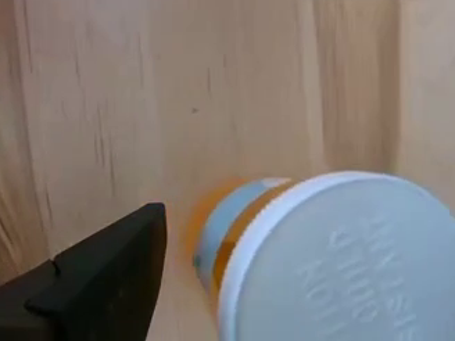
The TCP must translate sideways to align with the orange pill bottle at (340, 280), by 4 millimeters right.
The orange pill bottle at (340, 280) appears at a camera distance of 71 millimeters.
